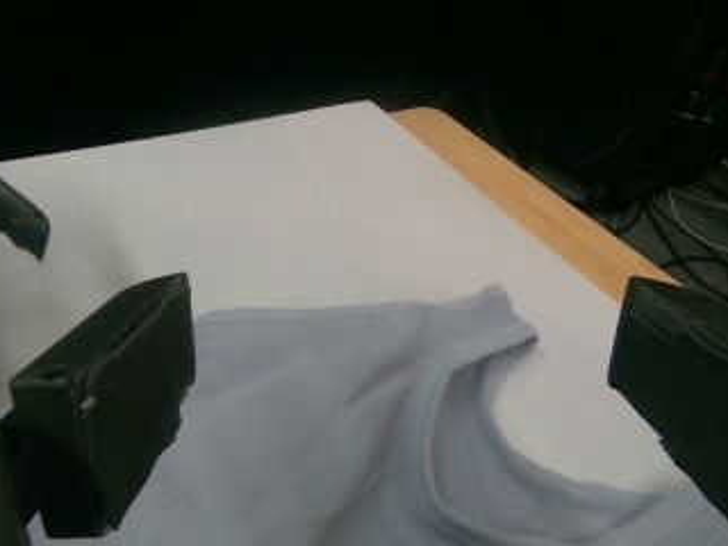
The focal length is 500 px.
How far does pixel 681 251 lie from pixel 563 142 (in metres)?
0.50

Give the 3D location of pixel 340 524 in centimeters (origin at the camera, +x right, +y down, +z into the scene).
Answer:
(-1.0, 10.2, 19.9)

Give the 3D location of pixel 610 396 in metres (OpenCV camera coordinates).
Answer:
(0.152, 0.077, 0.307)

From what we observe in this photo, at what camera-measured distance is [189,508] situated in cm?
19.9

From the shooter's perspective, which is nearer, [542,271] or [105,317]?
[105,317]

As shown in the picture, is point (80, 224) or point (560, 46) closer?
point (80, 224)

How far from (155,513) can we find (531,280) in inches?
11.56

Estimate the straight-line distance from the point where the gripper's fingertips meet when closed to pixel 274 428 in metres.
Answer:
0.14

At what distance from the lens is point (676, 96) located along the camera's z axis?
1.30 meters

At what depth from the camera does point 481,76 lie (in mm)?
1486

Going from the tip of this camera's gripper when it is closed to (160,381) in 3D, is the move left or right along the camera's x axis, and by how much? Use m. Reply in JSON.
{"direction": "left", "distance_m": 0.038}

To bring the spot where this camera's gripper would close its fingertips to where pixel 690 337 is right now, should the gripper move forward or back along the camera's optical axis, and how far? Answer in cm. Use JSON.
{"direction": "back", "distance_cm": 3.8}

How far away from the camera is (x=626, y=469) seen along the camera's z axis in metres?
0.27

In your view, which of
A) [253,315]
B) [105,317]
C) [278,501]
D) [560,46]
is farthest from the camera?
[560,46]

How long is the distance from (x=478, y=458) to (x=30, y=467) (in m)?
0.23

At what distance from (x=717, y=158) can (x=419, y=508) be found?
2.10 meters

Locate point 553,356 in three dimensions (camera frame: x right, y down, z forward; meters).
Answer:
(0.124, 0.054, 0.327)

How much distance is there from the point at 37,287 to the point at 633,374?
1.144ft

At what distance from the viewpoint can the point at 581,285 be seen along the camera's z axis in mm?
382

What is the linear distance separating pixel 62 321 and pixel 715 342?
33.2 centimetres

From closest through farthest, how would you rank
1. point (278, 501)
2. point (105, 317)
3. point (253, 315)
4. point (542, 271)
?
point (105, 317)
point (278, 501)
point (253, 315)
point (542, 271)

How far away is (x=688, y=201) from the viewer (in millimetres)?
1750

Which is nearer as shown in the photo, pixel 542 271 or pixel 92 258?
pixel 92 258

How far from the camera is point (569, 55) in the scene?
133.7cm

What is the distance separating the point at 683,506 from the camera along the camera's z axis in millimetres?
239

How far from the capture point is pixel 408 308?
293 mm

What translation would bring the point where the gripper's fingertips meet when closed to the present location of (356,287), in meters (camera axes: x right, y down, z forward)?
(-0.012, 0.004, 0.241)
